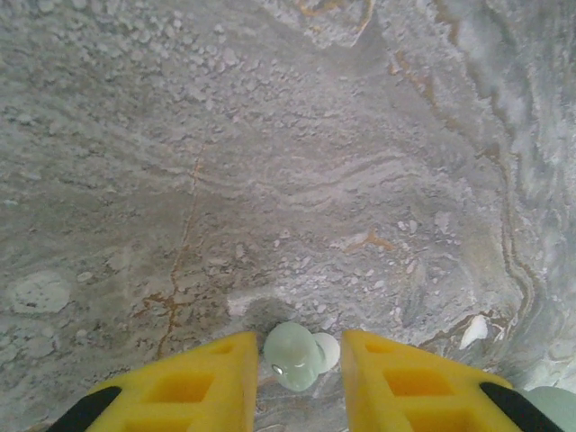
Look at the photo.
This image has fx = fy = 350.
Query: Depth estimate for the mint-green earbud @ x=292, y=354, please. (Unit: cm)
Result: 10.1 cm
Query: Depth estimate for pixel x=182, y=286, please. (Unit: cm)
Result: 9.0 cm
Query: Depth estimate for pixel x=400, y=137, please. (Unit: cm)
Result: 11.1 cm
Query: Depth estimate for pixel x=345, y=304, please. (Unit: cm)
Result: 12.1 cm
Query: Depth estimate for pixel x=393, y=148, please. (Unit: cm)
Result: 11.1 cm
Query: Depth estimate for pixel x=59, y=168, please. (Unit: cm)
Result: 6.9 cm
